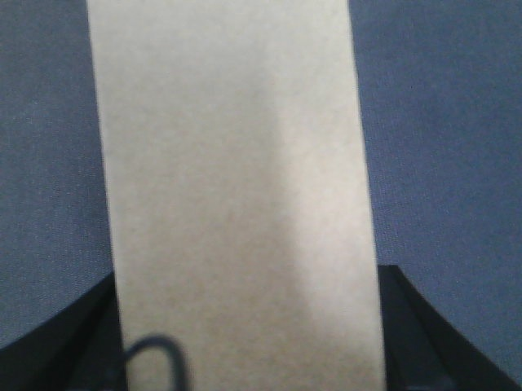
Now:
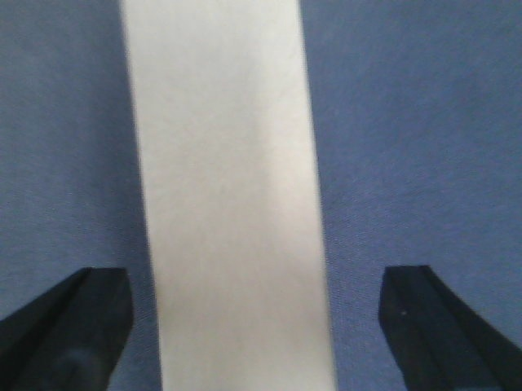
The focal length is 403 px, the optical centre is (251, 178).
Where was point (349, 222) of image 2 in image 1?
hidden
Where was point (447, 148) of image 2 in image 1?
[415, 164]
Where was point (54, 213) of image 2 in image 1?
[60, 244]
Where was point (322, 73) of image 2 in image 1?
hidden
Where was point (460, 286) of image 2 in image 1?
[437, 289]
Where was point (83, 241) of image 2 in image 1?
[88, 268]
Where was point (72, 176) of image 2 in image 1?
[77, 209]
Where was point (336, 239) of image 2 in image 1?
hidden
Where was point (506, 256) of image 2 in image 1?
[477, 259]
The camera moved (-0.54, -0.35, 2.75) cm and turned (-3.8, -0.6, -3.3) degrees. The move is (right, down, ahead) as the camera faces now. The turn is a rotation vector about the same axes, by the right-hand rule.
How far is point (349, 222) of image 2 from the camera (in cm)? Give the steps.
In image 1: hidden, so can't triangulate
Depth by eye ≈ 27.6 cm
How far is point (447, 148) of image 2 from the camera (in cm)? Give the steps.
In image 1: (415, 164)
Lens distortion: small
Without the rotation = (415, 164) rotated by (3.8, 0.6, 3.3) degrees = (422, 147)
Disparity in x = 422 − 447 = -25 px
Pixels from centre = 422 − 251 = 171 px
Depth = (focal length × move right − pixels from centre × move ahead) ÷ disparity = (403 × (-0.54) − 171 × 2.75) ÷ (-25) = (-217.62 − 470.25) ÷ (-25) = -687.87 ÷ (-25) = 27.5 cm
